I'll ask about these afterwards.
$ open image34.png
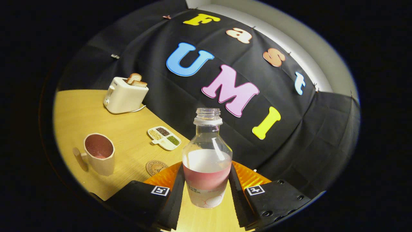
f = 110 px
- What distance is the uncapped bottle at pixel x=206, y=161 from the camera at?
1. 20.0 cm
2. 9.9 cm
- 2.
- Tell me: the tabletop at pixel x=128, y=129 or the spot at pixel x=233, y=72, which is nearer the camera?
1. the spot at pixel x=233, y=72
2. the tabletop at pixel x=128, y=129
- 2.
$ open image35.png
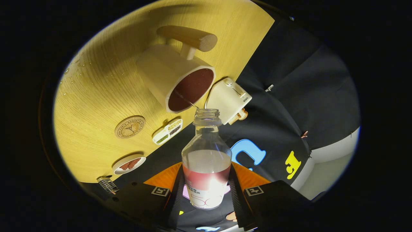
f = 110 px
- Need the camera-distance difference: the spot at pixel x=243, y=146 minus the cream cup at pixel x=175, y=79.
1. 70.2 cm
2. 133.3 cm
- 1.
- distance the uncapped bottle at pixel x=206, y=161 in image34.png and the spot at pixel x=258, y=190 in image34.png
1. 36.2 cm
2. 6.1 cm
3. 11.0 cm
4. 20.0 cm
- 2.
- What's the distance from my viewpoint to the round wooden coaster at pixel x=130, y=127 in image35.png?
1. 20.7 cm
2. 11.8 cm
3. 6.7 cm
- 1.
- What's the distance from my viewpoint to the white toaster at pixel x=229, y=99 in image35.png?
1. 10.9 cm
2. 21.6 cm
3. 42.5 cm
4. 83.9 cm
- 3.
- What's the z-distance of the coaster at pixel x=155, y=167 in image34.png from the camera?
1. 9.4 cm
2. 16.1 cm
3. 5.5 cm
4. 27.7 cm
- 4.
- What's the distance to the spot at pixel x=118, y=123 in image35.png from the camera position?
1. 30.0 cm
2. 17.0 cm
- 2.
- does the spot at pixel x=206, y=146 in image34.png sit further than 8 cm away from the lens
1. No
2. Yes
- 2.
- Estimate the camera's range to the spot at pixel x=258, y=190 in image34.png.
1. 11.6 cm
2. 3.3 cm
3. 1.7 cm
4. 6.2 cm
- 4.
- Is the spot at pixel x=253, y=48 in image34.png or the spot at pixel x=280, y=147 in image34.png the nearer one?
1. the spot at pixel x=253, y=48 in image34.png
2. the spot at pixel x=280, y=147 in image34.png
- 1.
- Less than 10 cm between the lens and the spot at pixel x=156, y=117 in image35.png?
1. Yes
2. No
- 2.
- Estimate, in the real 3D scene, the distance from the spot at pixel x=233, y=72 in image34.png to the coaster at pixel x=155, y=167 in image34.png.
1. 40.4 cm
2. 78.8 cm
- 2.
